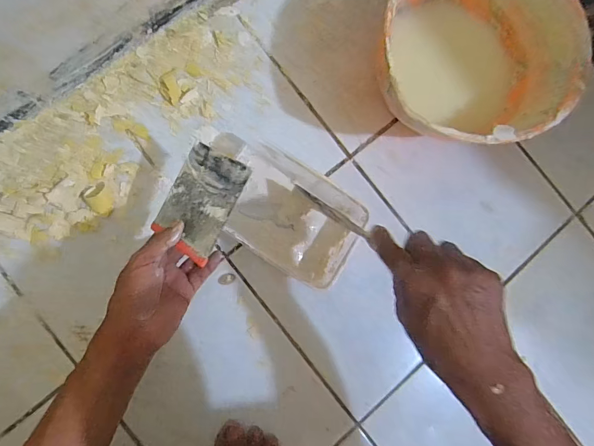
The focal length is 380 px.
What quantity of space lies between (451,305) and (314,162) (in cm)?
25.4

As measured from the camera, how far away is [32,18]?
0.972ft

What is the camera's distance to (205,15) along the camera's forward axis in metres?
0.459

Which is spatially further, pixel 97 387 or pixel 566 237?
pixel 566 237

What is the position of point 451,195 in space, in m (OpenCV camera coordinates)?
(0.197, -0.037, 0.512)

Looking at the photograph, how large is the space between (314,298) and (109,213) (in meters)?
0.268

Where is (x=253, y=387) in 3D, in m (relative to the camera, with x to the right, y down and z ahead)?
(-0.053, 0.191, 0.440)

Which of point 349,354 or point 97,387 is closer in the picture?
point 97,387

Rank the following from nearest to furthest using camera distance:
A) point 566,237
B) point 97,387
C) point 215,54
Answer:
point 97,387 < point 215,54 < point 566,237

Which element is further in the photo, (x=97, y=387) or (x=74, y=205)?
(x=74, y=205)

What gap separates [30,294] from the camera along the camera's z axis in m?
0.397

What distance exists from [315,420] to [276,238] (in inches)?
8.51

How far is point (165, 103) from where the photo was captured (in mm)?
440

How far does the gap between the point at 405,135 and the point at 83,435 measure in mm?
459

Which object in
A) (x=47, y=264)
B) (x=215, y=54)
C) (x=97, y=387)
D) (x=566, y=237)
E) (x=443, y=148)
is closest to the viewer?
(x=97, y=387)

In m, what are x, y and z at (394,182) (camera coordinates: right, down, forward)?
(0.122, -0.053, 0.499)

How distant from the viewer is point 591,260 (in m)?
0.556

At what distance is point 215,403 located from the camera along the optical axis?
43.8 cm

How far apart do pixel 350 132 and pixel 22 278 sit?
1.403 feet

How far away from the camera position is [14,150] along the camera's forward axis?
0.395 m

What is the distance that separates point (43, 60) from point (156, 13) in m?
0.139

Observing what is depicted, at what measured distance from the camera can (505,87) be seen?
0.494m

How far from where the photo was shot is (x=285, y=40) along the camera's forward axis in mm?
481
